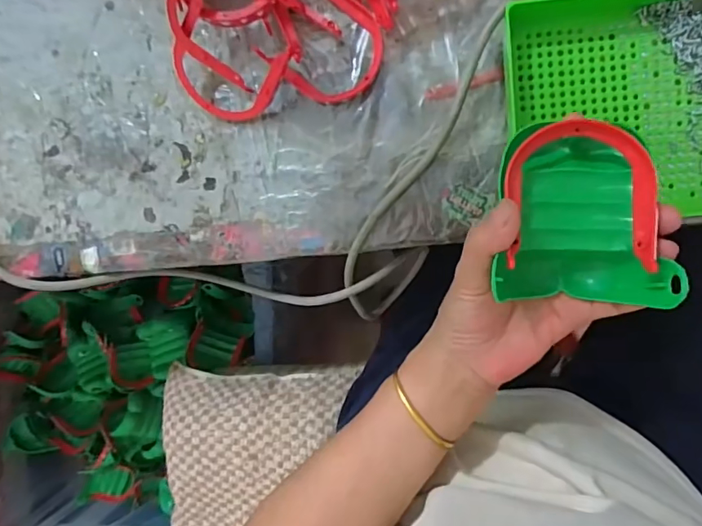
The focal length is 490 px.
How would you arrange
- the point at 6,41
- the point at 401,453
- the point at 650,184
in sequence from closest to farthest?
the point at 650,184, the point at 401,453, the point at 6,41

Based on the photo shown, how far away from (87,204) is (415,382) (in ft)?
0.95

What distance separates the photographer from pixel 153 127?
394 mm

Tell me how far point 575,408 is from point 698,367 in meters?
0.12

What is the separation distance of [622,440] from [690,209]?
7.53 inches

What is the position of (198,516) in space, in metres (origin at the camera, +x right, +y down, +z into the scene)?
(-0.174, 0.295, 0.601)

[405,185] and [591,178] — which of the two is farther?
[405,185]

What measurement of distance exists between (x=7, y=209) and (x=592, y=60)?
456mm

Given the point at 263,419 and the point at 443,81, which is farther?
the point at 263,419

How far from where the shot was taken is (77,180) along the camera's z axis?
0.41 meters

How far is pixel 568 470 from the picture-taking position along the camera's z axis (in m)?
0.32

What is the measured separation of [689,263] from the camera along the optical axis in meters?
0.40

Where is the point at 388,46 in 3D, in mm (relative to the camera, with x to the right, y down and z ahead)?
(29, -160, 358)

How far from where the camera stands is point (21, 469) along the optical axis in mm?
1003

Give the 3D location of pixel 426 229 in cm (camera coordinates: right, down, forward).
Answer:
(5.9, -2.5, 36.9)

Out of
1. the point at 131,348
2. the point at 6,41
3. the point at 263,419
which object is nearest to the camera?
the point at 6,41

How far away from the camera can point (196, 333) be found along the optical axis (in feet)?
2.57

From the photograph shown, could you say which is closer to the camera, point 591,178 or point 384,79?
point 591,178

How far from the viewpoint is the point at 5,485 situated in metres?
0.96

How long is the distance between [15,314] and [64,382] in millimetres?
197

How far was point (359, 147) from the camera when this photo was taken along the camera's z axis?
36.6 cm

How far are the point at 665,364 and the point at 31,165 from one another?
552 millimetres

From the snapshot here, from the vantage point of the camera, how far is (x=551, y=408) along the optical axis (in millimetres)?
395
